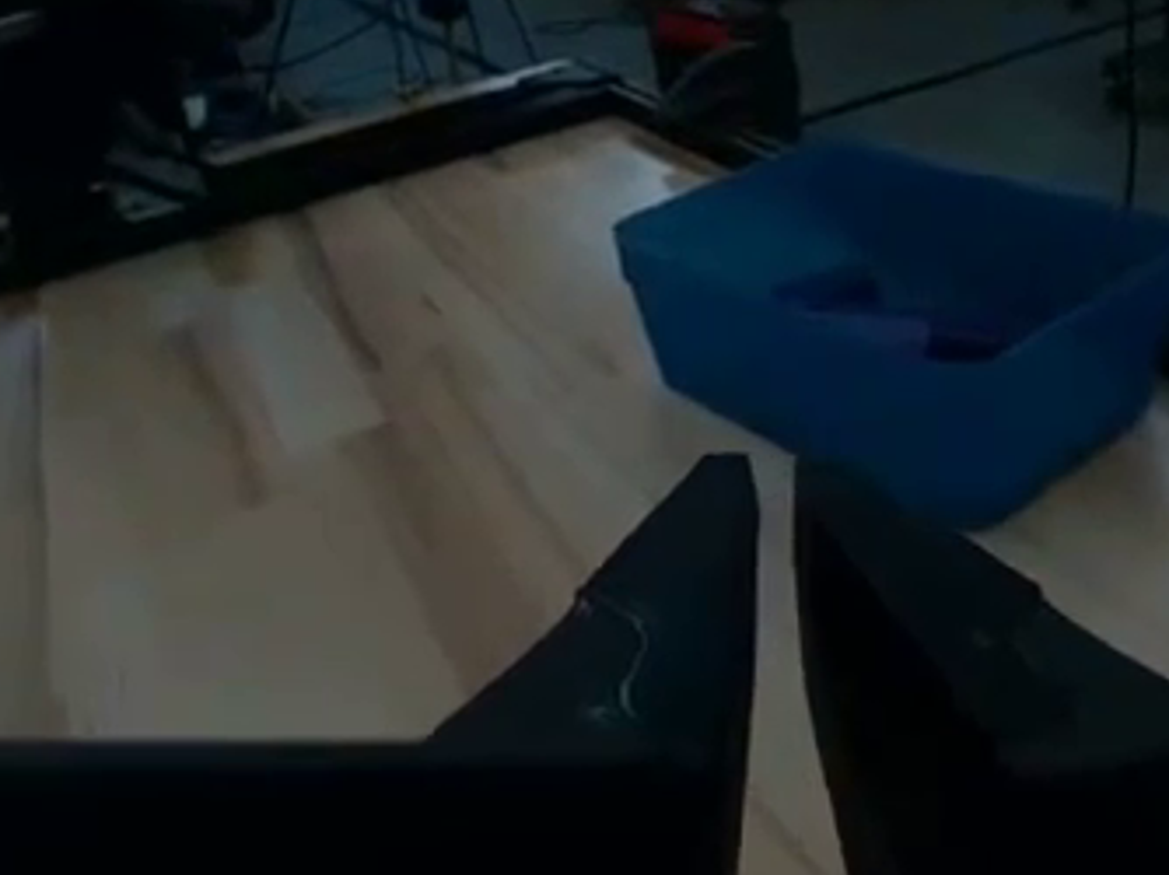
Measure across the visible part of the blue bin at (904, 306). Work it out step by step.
Actual size ≈ 19.4 cm
Edge pixels: (625, 270), (1150, 393)
Size in the image = √((1150 − 625)² + (393 − 270)²) = 539 px
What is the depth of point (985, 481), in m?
0.354
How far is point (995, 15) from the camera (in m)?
4.212
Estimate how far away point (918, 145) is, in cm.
316.2
